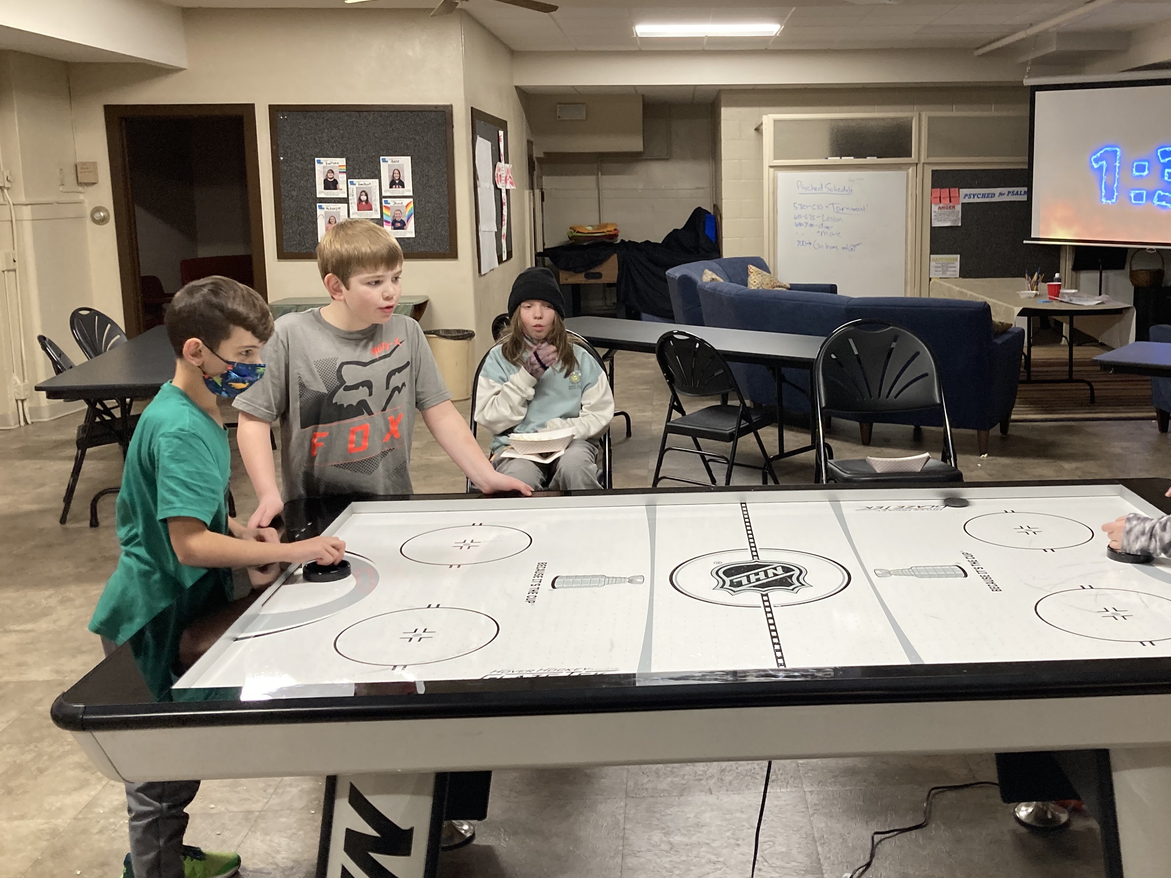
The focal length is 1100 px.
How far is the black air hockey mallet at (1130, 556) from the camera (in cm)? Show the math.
Opposite edges: (1106, 552), (1153, 560)
Real size ≈ 8.4 cm
Apparent size = √((1153 − 1106)² + (560 − 552)²) = 48 px
Distance from the camera = focal length × real size ÷ apparent size = 1100 × 8.4 ÷ 48 = 192.5 cm
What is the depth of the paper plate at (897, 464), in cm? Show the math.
Opposite edges: (865, 461), (930, 457)
Real size ≈ 20.1 cm
Apparent size = √((930 − 865)² + (461 − 457)²) = 65 px
Distance from the camera = focal length × real size ÷ apparent size = 1100 × 20.1 ÷ 65 = 340.2 cm
